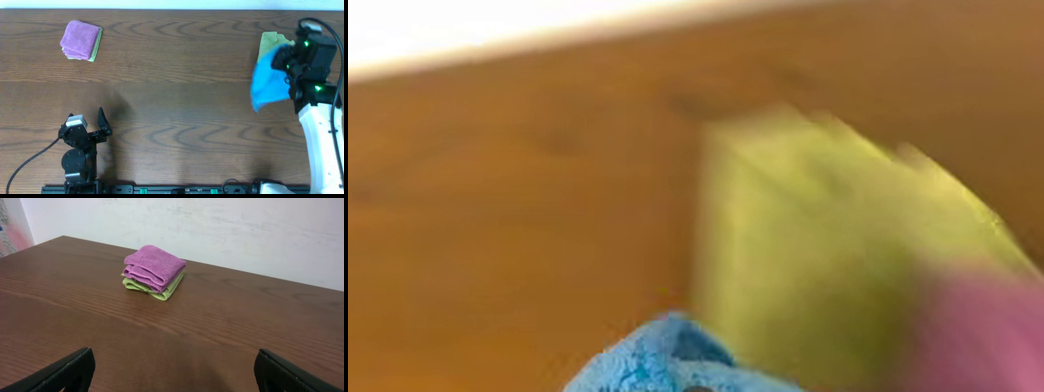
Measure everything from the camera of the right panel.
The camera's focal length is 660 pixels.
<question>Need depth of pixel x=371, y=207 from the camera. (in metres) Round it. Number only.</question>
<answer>0.43</answer>
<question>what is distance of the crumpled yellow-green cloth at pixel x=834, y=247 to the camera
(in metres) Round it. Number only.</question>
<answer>0.37</answer>
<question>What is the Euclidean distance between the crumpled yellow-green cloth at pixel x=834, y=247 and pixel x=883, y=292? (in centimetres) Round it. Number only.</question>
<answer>4</answer>
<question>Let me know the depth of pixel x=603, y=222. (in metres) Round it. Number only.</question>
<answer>0.42</answer>
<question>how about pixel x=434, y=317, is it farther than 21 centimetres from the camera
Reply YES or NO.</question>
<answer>YES</answer>
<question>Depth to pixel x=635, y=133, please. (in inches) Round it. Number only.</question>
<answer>18</answer>
